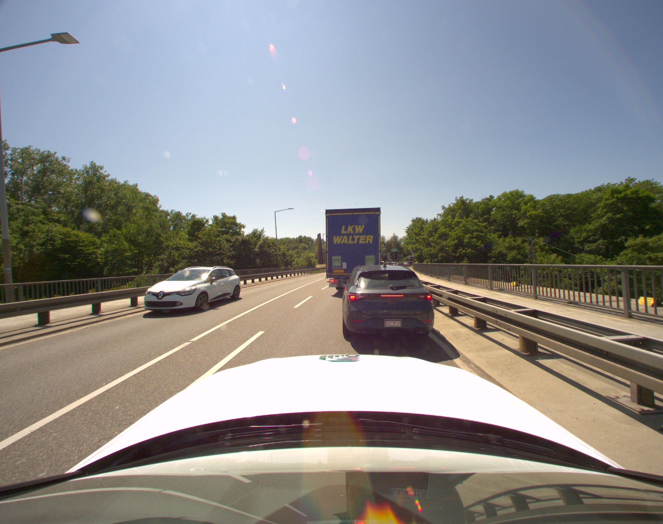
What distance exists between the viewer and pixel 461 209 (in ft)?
205

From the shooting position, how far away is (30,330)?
575 cm

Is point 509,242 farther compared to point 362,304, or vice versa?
point 509,242

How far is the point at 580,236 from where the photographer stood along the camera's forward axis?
5006cm

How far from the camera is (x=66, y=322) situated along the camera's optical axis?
6511 mm

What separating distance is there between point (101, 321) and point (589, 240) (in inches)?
3097

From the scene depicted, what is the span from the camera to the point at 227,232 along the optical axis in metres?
32.7

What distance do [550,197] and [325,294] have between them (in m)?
69.8

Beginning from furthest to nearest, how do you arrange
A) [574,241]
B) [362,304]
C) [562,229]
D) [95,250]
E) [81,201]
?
[562,229]
[574,241]
[81,201]
[95,250]
[362,304]

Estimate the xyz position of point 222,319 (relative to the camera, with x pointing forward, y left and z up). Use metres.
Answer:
(6.72, 3.07, -1.59)

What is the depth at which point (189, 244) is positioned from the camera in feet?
90.6

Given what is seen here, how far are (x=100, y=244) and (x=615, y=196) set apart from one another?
305ft

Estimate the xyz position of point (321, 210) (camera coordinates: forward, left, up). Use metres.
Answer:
(11.80, 0.69, 2.37)

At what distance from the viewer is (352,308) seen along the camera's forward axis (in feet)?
14.4

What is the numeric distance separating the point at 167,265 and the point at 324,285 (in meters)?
29.8

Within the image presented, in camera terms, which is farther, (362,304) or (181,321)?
(181,321)

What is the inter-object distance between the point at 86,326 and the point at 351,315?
6.99 meters

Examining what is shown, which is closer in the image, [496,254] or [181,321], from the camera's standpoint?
[181,321]

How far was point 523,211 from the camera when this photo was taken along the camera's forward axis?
2061 inches

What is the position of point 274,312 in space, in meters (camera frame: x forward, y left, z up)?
(7.66, 1.90, -1.59)

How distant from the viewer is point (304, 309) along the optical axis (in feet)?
26.7

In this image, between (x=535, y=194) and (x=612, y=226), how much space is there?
1427cm

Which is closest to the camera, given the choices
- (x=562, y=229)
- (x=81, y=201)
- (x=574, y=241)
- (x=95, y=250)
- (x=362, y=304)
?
(x=362, y=304)
